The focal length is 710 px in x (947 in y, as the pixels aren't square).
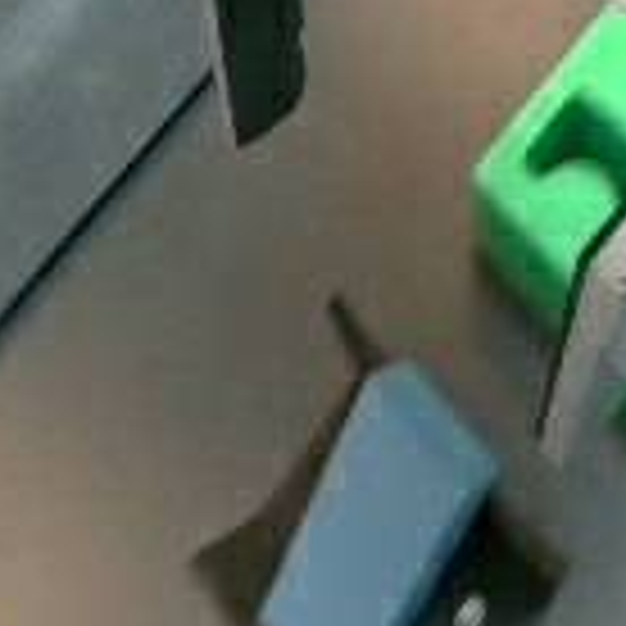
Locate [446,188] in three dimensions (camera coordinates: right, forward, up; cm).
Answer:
(7.1, 37.3, 4.9)

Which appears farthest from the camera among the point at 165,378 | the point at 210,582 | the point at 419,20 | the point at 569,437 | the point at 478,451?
the point at 419,20

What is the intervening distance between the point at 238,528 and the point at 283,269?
0.108 metres

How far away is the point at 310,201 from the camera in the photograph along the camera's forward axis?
390 mm

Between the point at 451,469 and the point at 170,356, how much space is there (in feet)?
0.621

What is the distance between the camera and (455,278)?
1.171ft

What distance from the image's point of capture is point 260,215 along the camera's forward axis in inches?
15.58

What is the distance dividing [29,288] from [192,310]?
0.335ft

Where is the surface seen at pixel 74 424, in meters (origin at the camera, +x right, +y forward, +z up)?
(-0.126, 0.385, -0.045)

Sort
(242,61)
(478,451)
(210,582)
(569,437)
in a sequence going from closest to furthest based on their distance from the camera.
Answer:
(569,437)
(242,61)
(478,451)
(210,582)

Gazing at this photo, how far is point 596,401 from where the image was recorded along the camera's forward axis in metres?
0.117

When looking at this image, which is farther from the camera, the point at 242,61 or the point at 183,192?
the point at 183,192

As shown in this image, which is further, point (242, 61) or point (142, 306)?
point (142, 306)

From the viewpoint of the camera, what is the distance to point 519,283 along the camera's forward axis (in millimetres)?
336

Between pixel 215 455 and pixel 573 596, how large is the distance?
0.589 ft

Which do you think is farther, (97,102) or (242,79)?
(97,102)

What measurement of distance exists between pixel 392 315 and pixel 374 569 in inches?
4.88

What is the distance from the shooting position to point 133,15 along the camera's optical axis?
0.409 meters

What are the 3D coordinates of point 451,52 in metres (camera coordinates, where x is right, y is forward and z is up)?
(0.077, 0.397, 0.109)

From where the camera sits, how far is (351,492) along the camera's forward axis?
10.36 inches

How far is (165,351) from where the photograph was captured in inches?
15.15

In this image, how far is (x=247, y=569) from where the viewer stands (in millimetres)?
317

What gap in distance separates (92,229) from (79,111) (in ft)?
0.161
